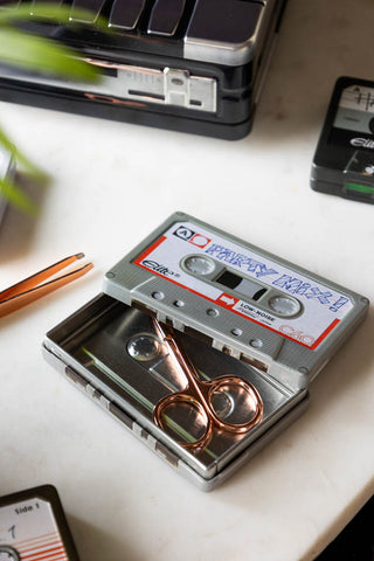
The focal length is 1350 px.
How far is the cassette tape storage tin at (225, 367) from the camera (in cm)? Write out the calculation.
Opposite edges: (318, 275), (165, 460)
Actual span across the view ≈ 10.2 cm
Span in the image = sqrt((318 - 165)^2 + (460 - 275)^2) = 240 px
Depth = focal length * actual span / span in the image = 1350 * 10.2 / 240 = 57.4 cm
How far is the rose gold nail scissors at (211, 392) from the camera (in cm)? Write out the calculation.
Opposite edges: (155, 328), (263, 403)
Actual span across the view ≈ 5.5 cm
Span in the image = sqrt((263 - 155)^2 + (403 - 328)^2) = 131 px
Depth = focal length * actual span / span in the image = 1350 * 5.5 / 131 = 56.7 cm
